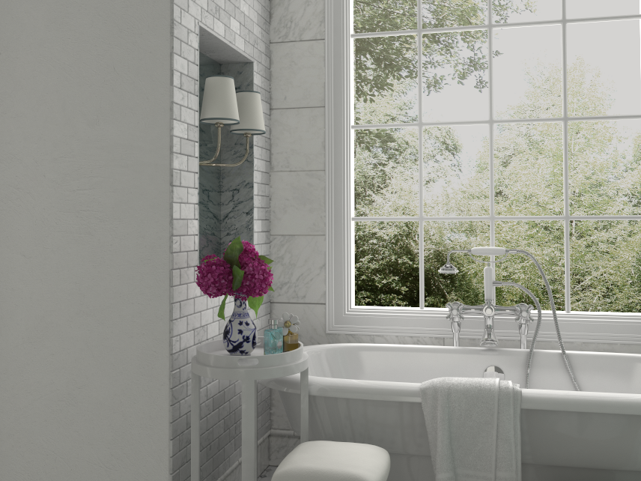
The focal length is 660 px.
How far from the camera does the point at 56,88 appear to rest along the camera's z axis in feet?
9.10

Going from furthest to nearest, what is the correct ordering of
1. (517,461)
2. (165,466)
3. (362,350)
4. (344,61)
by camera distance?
(344,61) → (362,350) → (165,466) → (517,461)

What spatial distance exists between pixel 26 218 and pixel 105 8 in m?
0.94

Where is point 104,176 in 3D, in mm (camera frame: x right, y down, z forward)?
(-885, -263, 2727)

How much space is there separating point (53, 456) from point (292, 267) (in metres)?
1.55

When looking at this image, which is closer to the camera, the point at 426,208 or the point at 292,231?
the point at 292,231

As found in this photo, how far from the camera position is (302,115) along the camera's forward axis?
3761mm

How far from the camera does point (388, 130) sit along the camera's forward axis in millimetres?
8747

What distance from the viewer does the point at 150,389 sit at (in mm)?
2700

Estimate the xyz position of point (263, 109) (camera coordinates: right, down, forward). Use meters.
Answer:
(-0.32, -0.74, 3.71)

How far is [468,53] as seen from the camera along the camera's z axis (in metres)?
8.46

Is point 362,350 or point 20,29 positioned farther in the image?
point 362,350

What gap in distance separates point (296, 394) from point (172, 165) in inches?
42.0

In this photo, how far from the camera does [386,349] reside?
3.39 metres

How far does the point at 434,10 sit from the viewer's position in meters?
8.55

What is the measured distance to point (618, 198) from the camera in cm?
807

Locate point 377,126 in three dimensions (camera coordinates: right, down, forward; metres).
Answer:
(0.32, -0.64, 3.69)

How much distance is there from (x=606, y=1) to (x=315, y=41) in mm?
5895

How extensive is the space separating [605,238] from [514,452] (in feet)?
21.1

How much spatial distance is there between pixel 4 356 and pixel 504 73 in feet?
23.4

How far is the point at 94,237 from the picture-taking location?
9.00ft

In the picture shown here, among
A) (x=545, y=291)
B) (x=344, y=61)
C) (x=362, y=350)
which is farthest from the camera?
(x=545, y=291)

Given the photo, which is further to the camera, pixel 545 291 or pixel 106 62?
pixel 545 291
